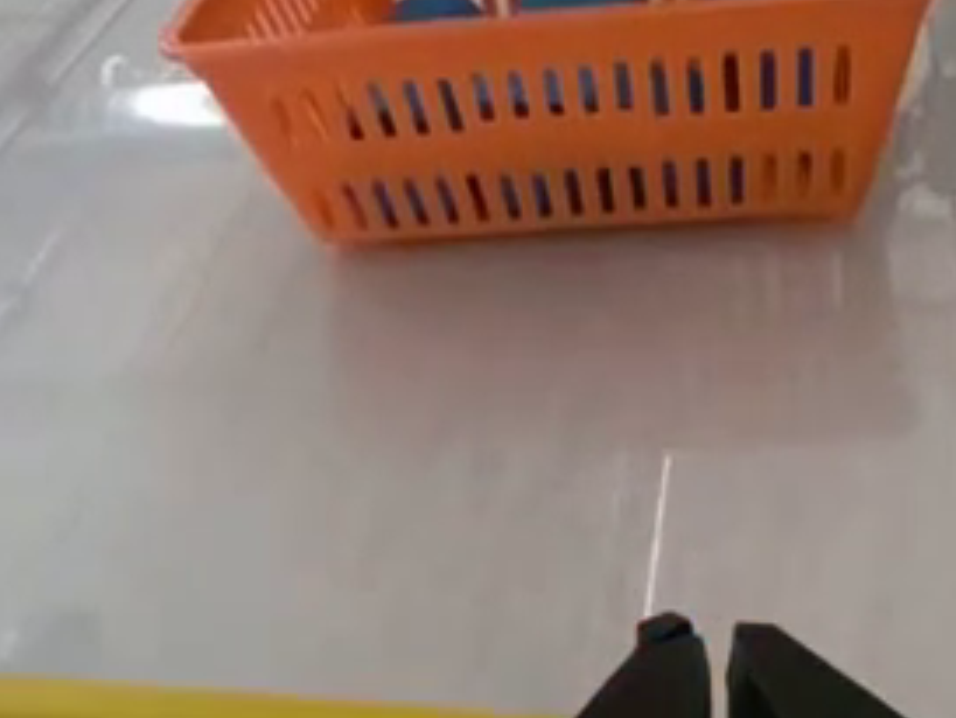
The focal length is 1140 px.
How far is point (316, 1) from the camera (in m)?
0.28
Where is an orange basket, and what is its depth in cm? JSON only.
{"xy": [681, 106], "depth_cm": 22.5}
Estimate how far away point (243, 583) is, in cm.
20.4
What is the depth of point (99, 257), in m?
0.28
